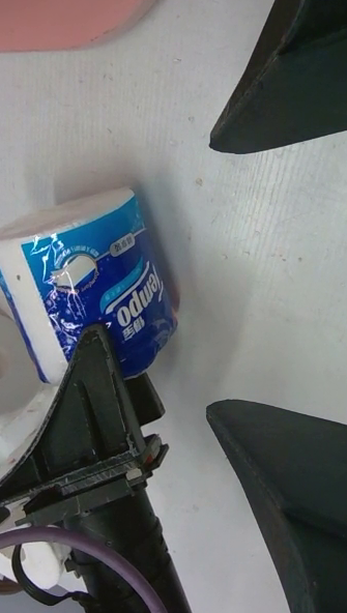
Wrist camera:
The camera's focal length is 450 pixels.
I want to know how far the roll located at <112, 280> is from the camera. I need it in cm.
28
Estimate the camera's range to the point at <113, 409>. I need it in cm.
27
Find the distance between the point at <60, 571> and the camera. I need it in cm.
41
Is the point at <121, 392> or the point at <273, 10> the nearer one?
point at <273, 10>
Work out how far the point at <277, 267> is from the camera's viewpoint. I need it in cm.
32
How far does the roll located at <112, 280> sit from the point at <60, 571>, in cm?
29
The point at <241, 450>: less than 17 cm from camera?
Yes
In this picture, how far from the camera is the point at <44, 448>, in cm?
27
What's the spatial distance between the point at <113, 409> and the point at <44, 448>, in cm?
5
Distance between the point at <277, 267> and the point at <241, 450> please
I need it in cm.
23
